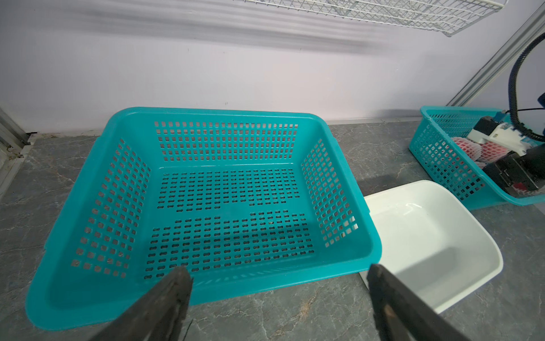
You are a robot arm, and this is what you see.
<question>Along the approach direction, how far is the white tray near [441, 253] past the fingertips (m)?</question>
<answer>Roughly 0.195m ahead of the tips.</answer>
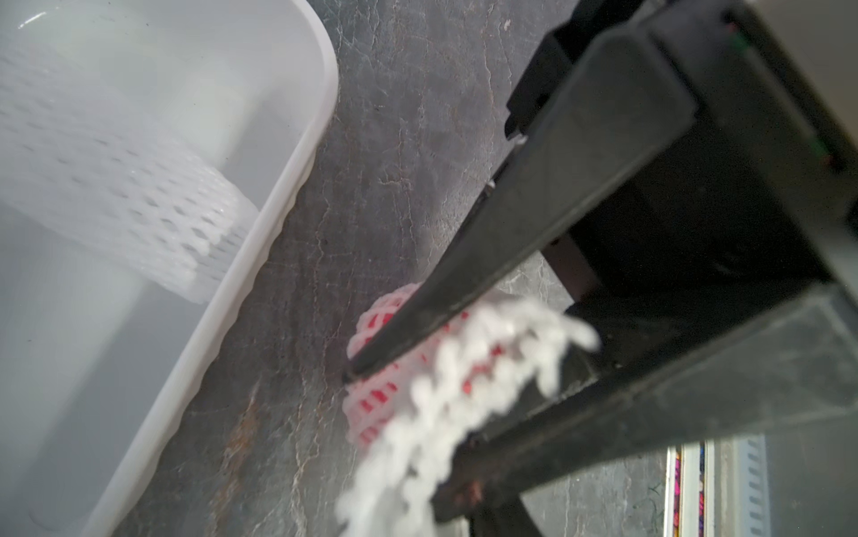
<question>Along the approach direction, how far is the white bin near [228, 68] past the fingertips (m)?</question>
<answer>Roughly 0.133m ahead of the tips.</answer>
